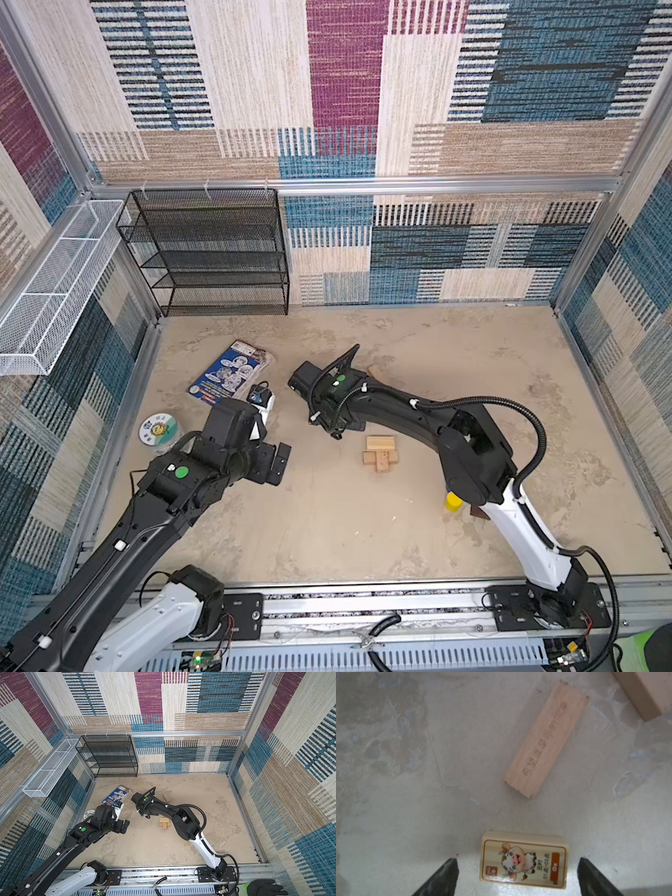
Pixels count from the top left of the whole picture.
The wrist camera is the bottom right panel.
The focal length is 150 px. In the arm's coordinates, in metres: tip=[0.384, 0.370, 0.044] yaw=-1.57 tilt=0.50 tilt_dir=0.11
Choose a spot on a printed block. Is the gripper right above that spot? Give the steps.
Printed block: pixel (523, 860)
Going straight down, the gripper lands at: (517, 861)
Offset right in the image ≈ 0.004 m
Offset up in the image ≈ 0.001 m
Image right, in the arm's axes = (cos(yaw), sin(yaw)) = (cos(-1.57), sin(-1.57)) = (0.001, -1.000)
Image up, in the arm's axes = (-sin(yaw), cos(yaw)) = (1.000, 0.001)
Move = offset right * image right + offset up * image up = 0.004 * (0.001, -1.000) + 0.001 * (1.000, 0.001) = (0.001, -0.004) m
Goal = tip + move = (0.384, 0.370) + (0.001, -0.004) = (0.385, 0.366) m
Length of the move = sqrt(0.001^2 + (-0.004)^2) = 0.004 m
Lined up (within 0.02 m)? 0.004 < 0.02, so yes
